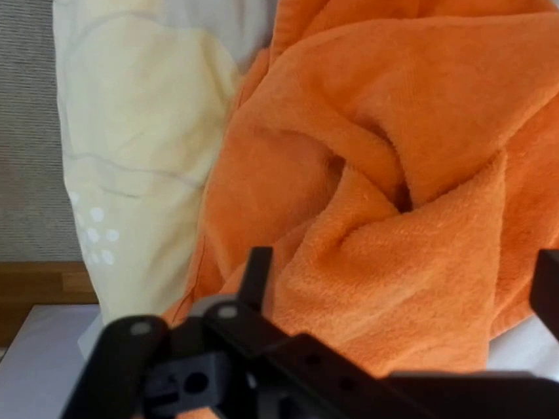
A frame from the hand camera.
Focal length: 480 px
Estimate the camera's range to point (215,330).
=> approx. 109mm
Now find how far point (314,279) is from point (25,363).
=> approx. 1017mm
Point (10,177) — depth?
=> approx. 1088mm
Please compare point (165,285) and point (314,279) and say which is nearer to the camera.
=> point (314,279)
